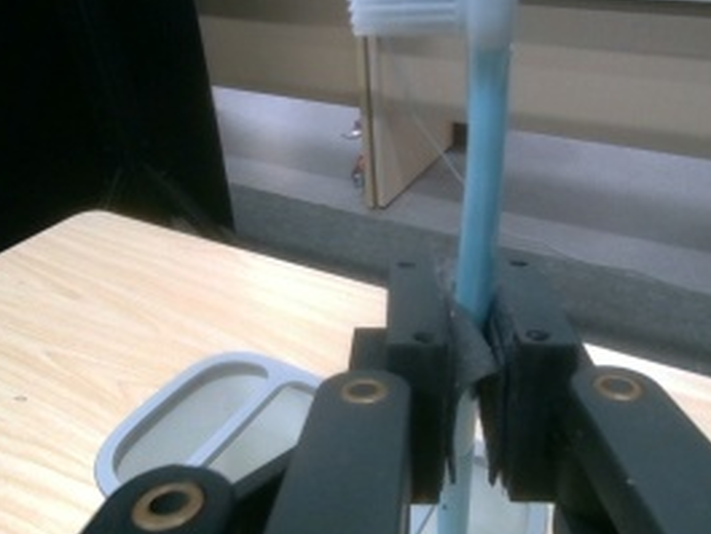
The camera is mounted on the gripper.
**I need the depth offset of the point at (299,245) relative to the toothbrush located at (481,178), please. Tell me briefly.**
Depth difference is 5.2 feet.

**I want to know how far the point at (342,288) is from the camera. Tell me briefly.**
1.5 feet, roughly.

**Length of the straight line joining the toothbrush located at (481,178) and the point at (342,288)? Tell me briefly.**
Somewhere around 1.3 feet.

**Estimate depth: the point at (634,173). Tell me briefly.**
6.3 feet.

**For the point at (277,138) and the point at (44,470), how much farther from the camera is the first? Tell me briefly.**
That's about 6.4 feet.

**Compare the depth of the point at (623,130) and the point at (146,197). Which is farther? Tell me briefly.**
The farther one is the point at (146,197).

